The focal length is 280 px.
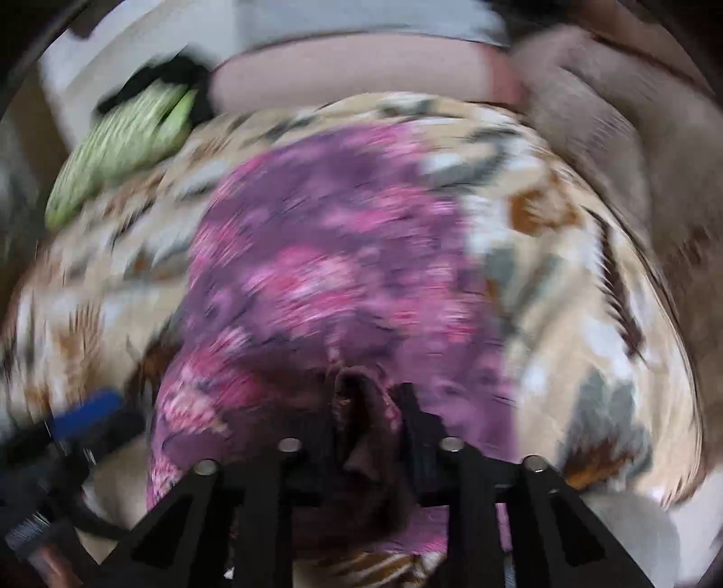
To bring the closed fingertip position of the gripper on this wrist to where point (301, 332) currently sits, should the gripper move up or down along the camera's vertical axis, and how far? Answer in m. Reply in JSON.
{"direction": "up", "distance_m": 0.030}

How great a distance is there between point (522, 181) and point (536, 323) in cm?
25.1

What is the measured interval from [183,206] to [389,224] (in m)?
0.33

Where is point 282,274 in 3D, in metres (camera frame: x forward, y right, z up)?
(0.156, -0.047, 0.027)

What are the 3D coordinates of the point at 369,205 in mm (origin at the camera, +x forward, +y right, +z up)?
(184, 4, 81)

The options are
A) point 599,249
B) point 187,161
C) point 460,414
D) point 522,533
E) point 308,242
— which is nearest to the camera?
point 522,533

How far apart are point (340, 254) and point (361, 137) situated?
3.89 inches

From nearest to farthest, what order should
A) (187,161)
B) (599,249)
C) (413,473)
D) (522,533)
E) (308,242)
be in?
(522,533)
(413,473)
(308,242)
(599,249)
(187,161)

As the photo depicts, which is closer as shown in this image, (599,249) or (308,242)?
(308,242)

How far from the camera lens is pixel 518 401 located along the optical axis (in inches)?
5.77

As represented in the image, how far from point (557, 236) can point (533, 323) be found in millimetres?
119

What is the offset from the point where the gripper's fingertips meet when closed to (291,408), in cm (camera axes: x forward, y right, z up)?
(-0.4, -3.6, -0.5)

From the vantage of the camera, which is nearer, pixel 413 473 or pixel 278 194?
pixel 413 473

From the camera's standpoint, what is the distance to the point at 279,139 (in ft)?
1.32

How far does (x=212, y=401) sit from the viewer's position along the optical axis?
0.402 feet

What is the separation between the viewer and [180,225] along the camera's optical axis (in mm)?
298

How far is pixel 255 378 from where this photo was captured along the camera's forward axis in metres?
0.13

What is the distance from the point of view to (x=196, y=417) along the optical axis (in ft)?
0.38

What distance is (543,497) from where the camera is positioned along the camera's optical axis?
0.05 meters

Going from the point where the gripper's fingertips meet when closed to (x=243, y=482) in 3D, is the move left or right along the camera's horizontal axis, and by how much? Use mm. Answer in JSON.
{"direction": "left", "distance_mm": 34}

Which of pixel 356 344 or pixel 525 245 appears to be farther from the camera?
pixel 525 245

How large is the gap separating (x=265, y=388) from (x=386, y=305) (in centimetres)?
8.1

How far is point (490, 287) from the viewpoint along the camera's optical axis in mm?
206

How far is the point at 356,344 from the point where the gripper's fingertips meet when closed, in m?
0.03

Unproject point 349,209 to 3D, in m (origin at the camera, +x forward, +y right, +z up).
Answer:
(0.181, -0.010, 0.077)

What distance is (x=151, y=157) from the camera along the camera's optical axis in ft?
1.35
